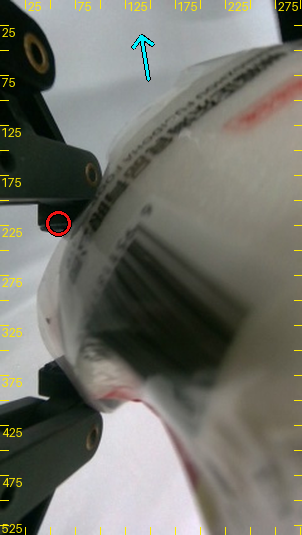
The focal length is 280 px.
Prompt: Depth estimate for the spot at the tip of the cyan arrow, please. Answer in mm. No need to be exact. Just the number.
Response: 184

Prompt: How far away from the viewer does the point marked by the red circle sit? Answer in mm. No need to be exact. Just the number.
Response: 77

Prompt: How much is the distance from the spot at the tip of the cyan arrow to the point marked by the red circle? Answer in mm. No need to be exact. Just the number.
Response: 179

